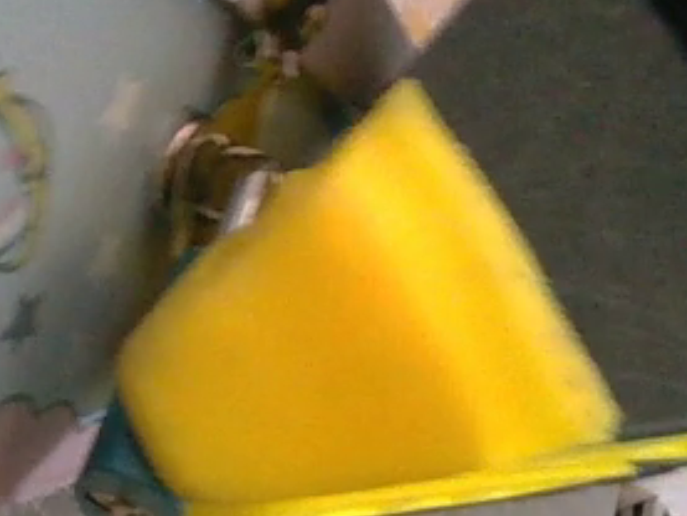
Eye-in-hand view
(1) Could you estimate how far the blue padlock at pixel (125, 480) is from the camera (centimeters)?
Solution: 8.1cm.
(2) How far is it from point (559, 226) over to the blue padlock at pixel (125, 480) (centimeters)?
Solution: 4.3cm.
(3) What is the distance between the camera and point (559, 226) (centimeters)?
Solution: 8.7cm.
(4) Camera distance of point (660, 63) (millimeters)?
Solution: 99mm.
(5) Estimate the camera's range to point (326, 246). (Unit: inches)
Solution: 3.1in.
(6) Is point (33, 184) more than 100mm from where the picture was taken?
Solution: No.
